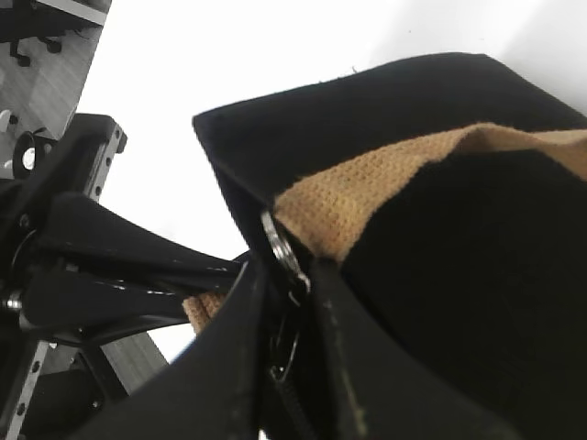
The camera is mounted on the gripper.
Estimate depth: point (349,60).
About 14.5 in.

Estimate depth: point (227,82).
About 18.4 in.

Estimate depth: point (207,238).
About 18.7 in.

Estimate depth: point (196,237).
About 19.1 in.

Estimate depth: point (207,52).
About 19.3 in.

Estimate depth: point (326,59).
About 15.0 in.

